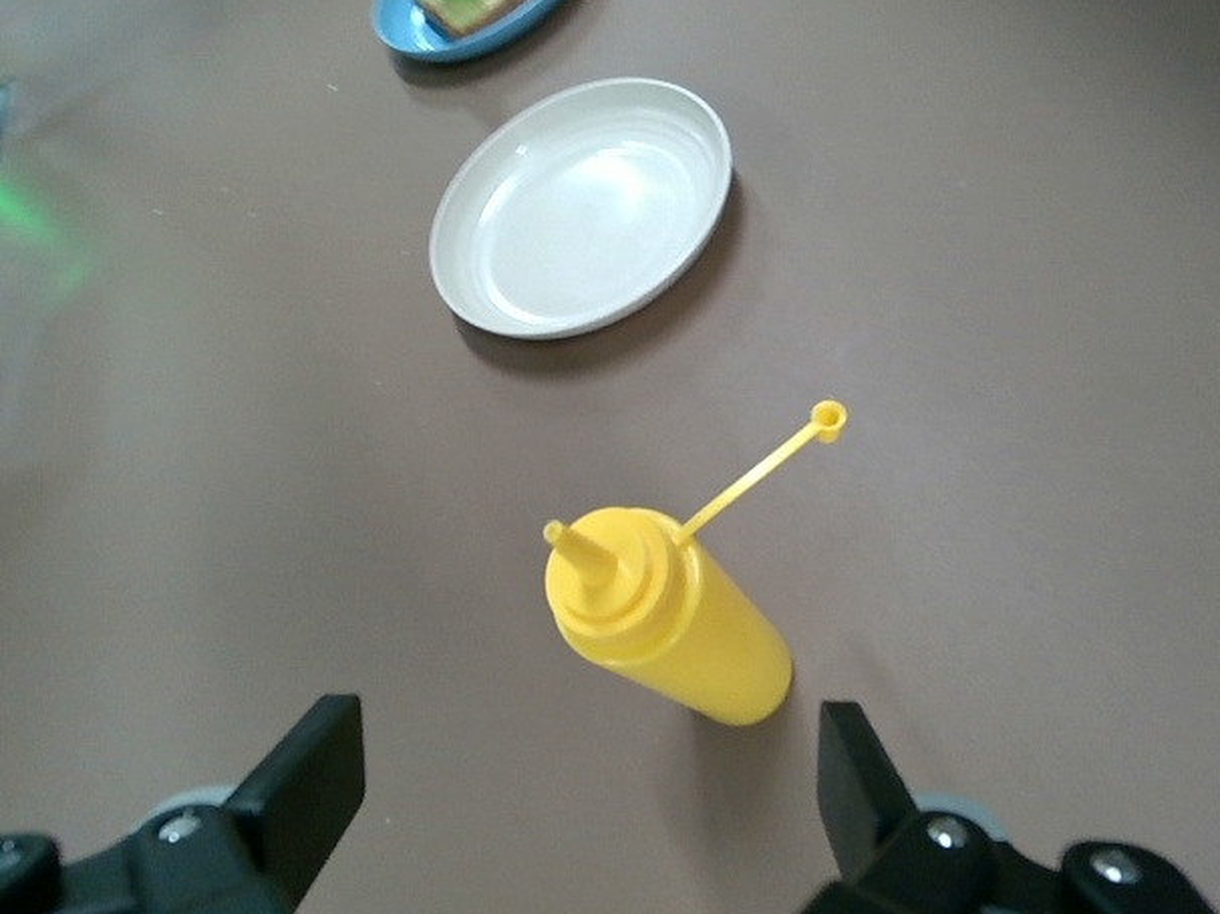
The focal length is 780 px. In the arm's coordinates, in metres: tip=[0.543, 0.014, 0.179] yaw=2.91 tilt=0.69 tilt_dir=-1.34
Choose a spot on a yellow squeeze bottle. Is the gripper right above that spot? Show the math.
Yellow squeeze bottle: at (647, 606)
Spot straight below the gripper: (773, 776)
Offset right in the image ≈ 0.000 m
Offset up in the image ≈ 0.032 m
Image right, in the arm's axes = (cos(yaw), sin(yaw)) = (cos(2.91), sin(2.91)) = (-0.973, 0.230)
Image up, in the arm's axes = (-sin(yaw), cos(yaw)) = (-0.230, -0.973)
Move = offset right × image right + offset up × image up = 0.000 × (-0.973, 0.230) + 0.032 × (-0.230, -0.973) = (-0.007, -0.031) m
New position = tip + move = (0.543, 0.014) + (-0.007, -0.031) = (0.536, -0.017) m
Length of the move = √((-0.007)² + (-0.031)²) = 0.032 m
Lined up (within 0.02 m)? 0.032 ≥ 0.02, so no
